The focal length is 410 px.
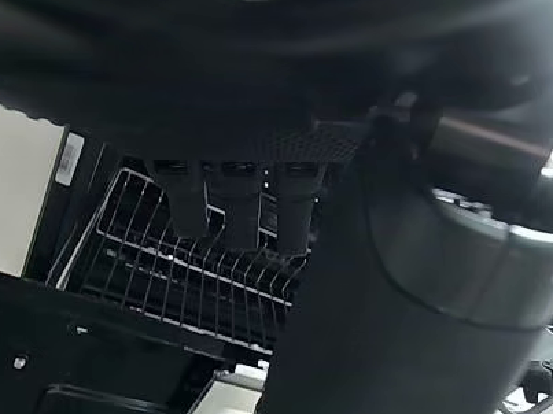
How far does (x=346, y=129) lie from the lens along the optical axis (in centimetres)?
6.6

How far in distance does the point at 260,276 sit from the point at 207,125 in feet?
1.665

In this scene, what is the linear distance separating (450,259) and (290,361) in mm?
35

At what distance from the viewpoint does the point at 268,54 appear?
0.173 ft

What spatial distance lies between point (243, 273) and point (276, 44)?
20.22 inches

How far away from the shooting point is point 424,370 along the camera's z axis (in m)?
0.062

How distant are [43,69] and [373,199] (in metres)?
0.048

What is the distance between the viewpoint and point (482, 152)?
2.22 inches

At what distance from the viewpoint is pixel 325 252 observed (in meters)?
0.067

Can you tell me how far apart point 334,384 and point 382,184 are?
3.4 cm

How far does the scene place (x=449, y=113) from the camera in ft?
0.185

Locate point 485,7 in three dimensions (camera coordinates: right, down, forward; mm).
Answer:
(23, -22, 45)

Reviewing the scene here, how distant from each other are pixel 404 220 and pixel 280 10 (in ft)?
0.102

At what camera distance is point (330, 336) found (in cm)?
6.7

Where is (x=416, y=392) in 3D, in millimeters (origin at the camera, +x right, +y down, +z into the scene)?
(22, 30, 65)

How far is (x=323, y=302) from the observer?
69 millimetres

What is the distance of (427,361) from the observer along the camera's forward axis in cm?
6.2

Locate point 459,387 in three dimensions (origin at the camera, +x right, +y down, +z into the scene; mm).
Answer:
(29, 28, 63)
